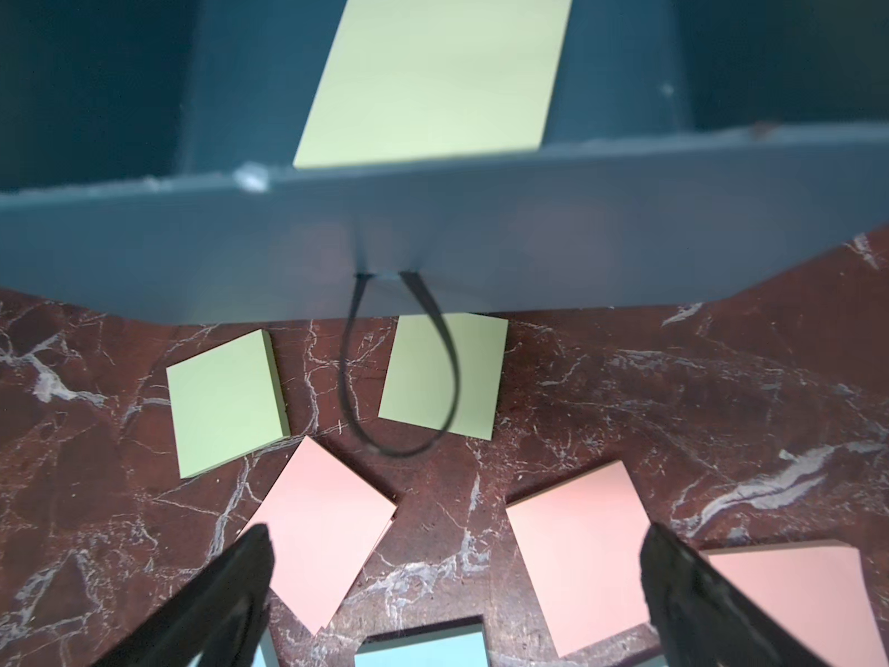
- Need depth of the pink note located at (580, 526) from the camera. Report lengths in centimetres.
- The depth is 23cm.
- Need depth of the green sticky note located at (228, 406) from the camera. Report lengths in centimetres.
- The depth is 27cm.
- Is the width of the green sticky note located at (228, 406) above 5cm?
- Yes.
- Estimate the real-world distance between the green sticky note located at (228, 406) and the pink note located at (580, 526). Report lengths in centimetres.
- It comes to 25cm.
